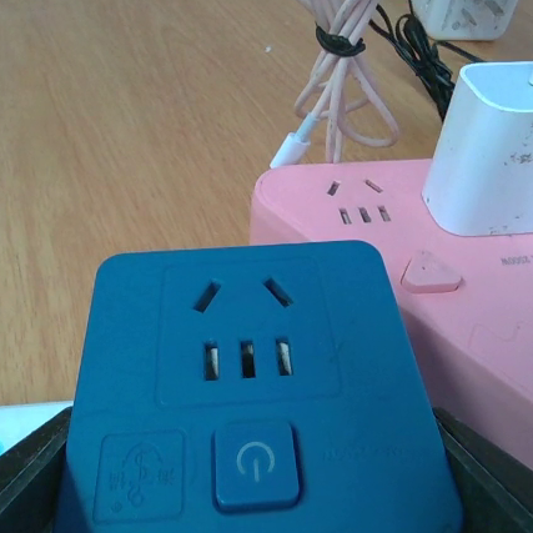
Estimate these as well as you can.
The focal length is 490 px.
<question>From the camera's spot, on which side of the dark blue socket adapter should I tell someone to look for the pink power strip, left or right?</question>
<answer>right</answer>
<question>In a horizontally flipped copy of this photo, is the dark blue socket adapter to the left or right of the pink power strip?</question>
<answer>right</answer>
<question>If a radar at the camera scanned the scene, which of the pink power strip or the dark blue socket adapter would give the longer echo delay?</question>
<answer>the pink power strip</answer>
